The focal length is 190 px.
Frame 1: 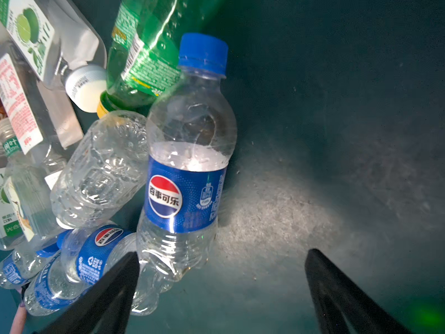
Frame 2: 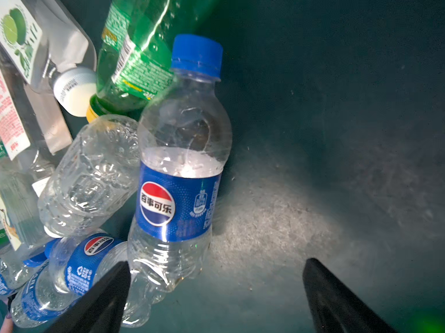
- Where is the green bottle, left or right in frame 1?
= left
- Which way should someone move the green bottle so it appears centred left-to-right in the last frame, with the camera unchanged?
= right
